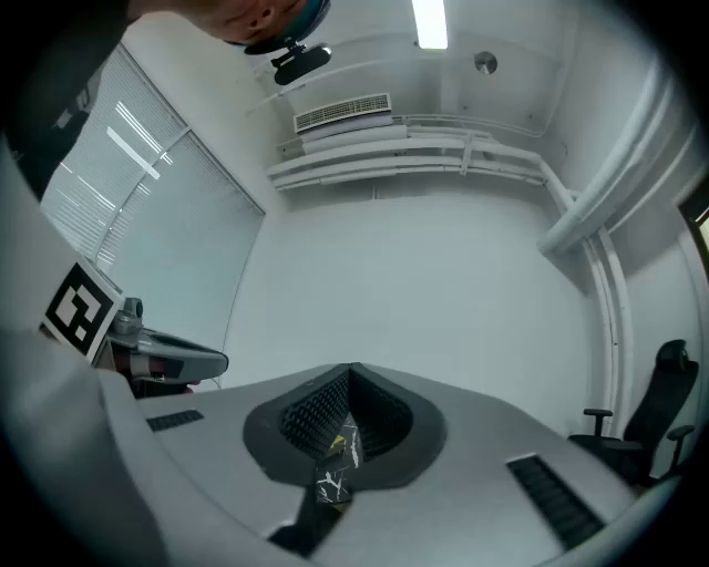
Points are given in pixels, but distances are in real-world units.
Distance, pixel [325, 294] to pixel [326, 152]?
1.34 meters

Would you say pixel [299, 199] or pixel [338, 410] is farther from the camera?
Pixel [299, 199]

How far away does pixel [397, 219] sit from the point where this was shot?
1.55 meters

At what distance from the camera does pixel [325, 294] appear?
1.41 meters

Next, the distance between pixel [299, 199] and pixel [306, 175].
0.53 meters

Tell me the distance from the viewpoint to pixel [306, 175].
1.56 meters

